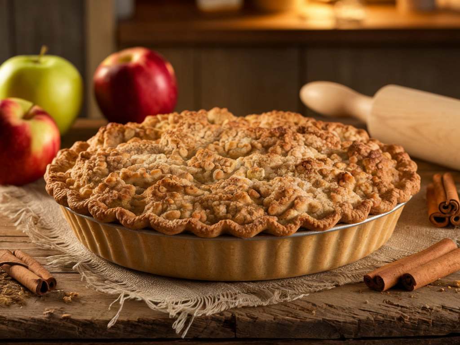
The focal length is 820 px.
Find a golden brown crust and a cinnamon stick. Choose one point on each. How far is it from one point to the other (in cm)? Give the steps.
Golden brown crust: pixel (232, 174), depth ≈ 54.9 cm
Cinnamon stick: pixel (407, 265), depth ≈ 52.9 cm
Gap across the image ≈ 12.7 cm
Depth gap = 54.9 - 52.9 = 2.0 cm
Distance = √(gap across the image² + depth gap²) = √(12.7² + 2.0²) = 12.9 cm
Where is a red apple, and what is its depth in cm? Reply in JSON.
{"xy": [135, 85], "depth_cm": 77.1}
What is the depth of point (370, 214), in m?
0.533
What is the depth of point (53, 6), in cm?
111.2
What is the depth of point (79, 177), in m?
0.564
